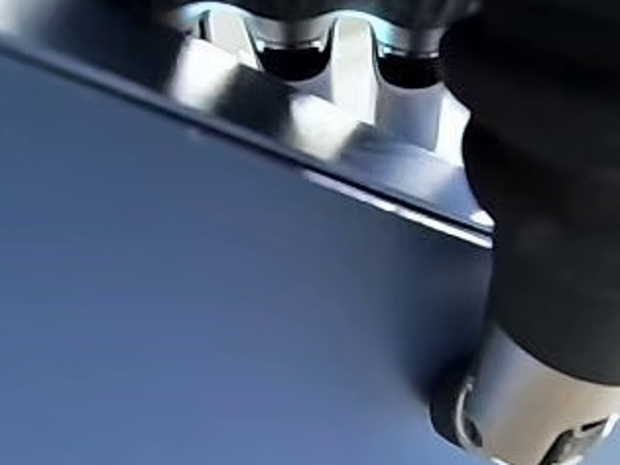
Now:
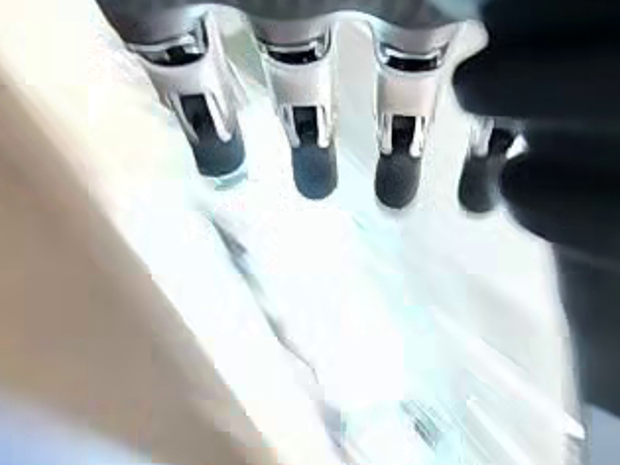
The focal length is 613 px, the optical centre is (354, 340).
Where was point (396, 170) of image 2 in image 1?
moved
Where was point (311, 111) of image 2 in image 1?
moved
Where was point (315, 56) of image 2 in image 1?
on the gripper
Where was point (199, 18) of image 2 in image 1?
on the gripper
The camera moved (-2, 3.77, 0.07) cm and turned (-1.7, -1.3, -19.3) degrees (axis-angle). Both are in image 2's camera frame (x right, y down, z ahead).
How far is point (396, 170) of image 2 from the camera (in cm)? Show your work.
Same point in image 1: it moved, so can't triangulate
Depth by eye ≈ 17.2 cm
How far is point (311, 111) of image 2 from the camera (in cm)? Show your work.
Same point in image 1: it moved, so can't triangulate
Depth by eye ≈ 15.8 cm
